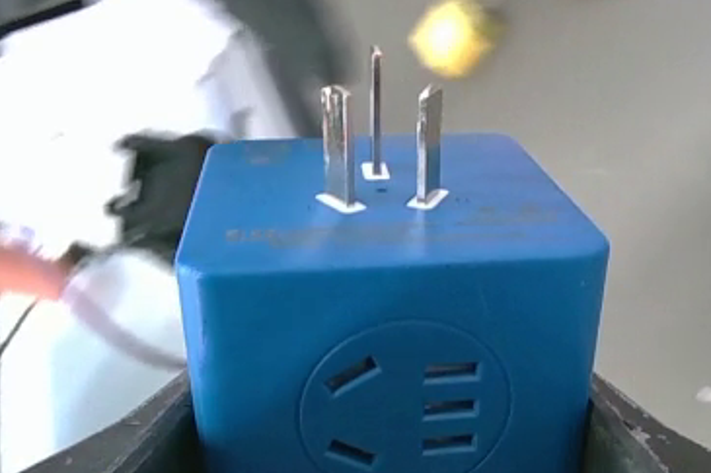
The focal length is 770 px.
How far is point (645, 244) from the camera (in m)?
0.395
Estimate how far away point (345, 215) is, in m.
0.112
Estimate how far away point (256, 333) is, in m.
0.100
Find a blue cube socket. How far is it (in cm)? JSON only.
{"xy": [392, 355], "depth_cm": 10.5}
